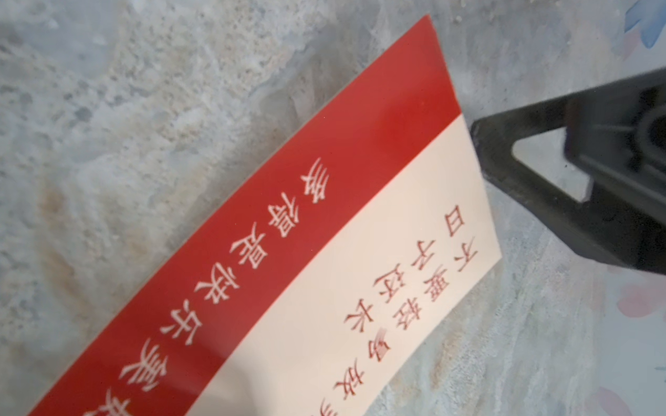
In the actual world, the surface at x=521, y=380 is how far from the card at x=364, y=256? Tell me briefly.
It's about 219mm.

What distance separates the card at x=364, y=256 from the camera? Tell me briefly.
Close to 118mm.

If you stretched a string from the surface at x=367, y=154 straight to the surface at x=128, y=121, how long would it be? Tell me briefly.
approx 67mm

Say the depth of the surface at x=485, y=137. Tell me briefly.
The camera is 149mm from the surface at x=485, y=137.

What distance separates the surface at x=521, y=380 from the camera? Tell me briefly.
Close to 272mm.

i need the depth for the surface at x=430, y=187
Tell me briefly.
That's 131mm.

Depth to the surface at x=367, y=154, please. Tell me briefly.
Depth: 111mm.

How far is it from the surface at x=430, y=187 over to the surface at x=485, y=137? Tell me briefly.
It's about 34mm.

